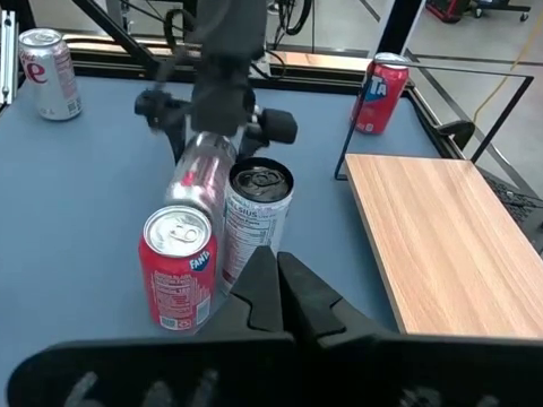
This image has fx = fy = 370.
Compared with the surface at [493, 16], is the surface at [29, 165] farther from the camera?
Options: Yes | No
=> No
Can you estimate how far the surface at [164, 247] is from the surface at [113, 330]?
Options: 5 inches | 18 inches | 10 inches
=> 5 inches
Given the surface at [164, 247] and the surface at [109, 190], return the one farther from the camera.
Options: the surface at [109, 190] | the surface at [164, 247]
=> the surface at [109, 190]
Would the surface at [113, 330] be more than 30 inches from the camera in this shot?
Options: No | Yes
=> No
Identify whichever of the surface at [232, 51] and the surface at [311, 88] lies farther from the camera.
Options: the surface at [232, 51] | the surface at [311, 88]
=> the surface at [311, 88]
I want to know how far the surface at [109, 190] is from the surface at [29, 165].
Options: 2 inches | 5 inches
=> 5 inches
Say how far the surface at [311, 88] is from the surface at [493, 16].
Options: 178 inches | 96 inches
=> 178 inches
